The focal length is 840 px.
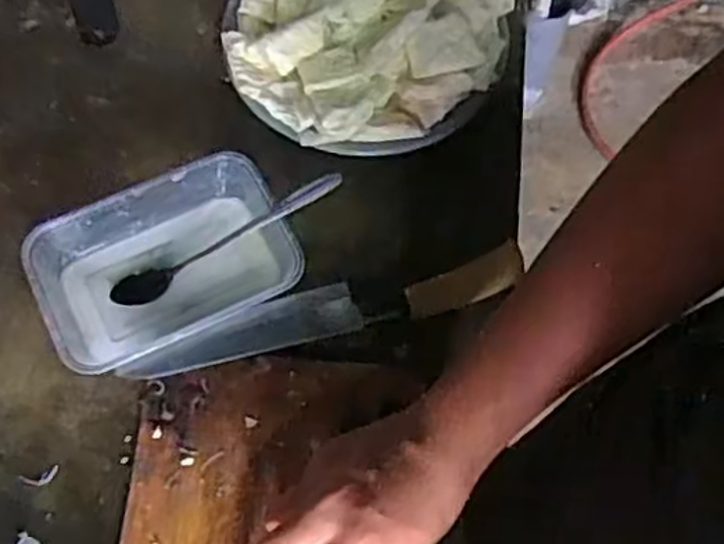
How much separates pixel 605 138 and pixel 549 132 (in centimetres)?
10.7

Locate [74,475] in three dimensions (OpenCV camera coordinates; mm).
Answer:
(-188, 132, 532)

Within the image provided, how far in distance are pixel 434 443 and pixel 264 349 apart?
0.145 metres

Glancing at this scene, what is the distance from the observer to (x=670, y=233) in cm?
41.6

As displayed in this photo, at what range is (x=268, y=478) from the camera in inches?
20.56

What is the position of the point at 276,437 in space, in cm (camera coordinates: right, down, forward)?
(-5.5, 10.7, 53.5)

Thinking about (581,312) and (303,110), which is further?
(303,110)

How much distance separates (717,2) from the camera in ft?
5.726

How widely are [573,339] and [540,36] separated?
4.549 feet

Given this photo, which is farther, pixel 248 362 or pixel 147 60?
pixel 147 60

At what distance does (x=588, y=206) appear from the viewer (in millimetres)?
448

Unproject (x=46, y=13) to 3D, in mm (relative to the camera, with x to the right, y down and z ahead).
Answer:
(-259, -212, 687)

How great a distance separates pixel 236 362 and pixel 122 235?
128 millimetres

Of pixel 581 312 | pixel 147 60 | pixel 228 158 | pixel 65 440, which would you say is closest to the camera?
pixel 581 312

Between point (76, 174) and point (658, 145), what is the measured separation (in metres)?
0.427

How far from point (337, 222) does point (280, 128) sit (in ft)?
0.289

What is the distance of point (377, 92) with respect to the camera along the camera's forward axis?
0.626m

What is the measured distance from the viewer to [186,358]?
54.4 cm

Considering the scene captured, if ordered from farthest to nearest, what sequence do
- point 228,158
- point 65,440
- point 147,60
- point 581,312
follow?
1. point 147,60
2. point 228,158
3. point 65,440
4. point 581,312

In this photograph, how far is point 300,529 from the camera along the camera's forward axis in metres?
0.449

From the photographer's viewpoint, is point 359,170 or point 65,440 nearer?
point 65,440

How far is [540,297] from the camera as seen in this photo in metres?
0.456

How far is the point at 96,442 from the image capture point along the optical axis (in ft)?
1.777
